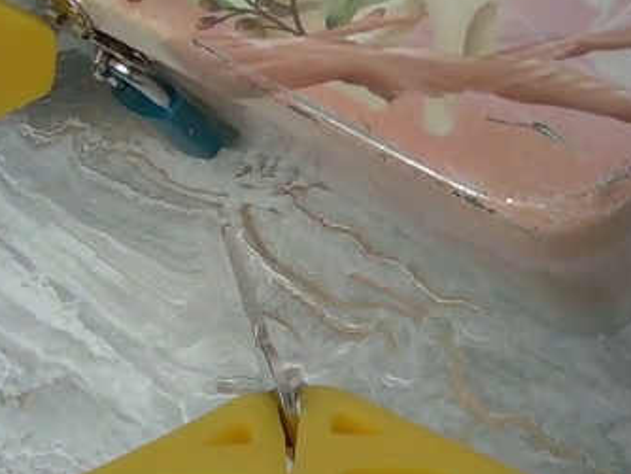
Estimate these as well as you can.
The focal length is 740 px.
> camera to the thin metal key at [274, 367] distance pls
Reply in plain English.
Looks like 193 mm.
> When you look at this picture and think about how far things are from the camera, which would you say is nearer, the surface at [280, 320] or the surface at [601, 257]? Reply in plain English.
I'd say the surface at [601, 257].
> Please report the distance between the lens and the surface at [516, 267]. Reply in plain English.
Somewhere near 107 mm.
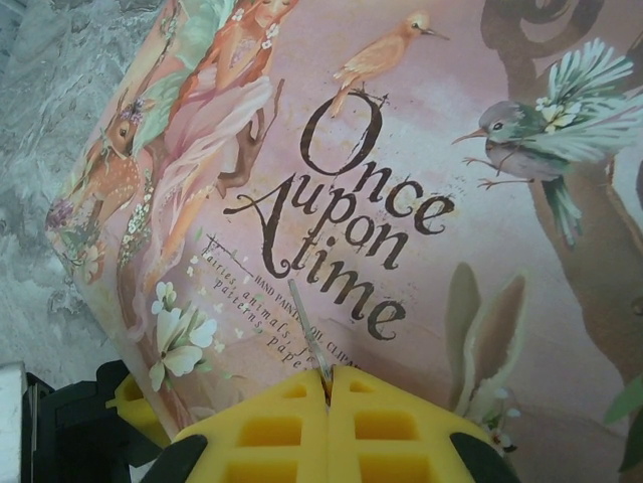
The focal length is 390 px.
> camera to the thin silver key at [308, 333] distance pls
Reply in plain English.
Looks like 102 mm.
> When you look at this picture and think about how far things are from the camera, which would you say is nearer, the surface at [67, 122] or the surface at [61, 418]? Reply in plain English.
I'd say the surface at [61, 418].
> Please report the distance between the lens and the surface at [146, 230]. Reply in plain English.
Somewhere near 148 mm.
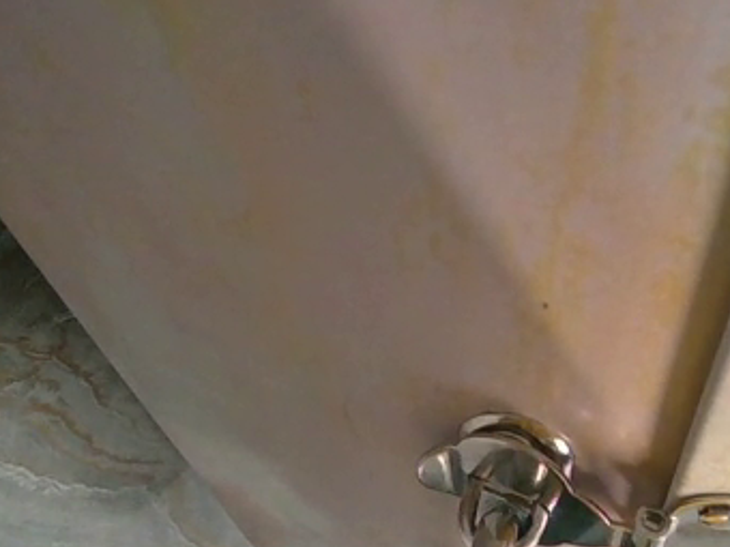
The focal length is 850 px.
> camera to the pink book at [419, 159] distance pls
Reply in plain English.
Looks like 64 mm.
> Please report the distance between the lens and the small silver clasp at [516, 466]. Reply in plain English.
Somewhere near 80 mm.
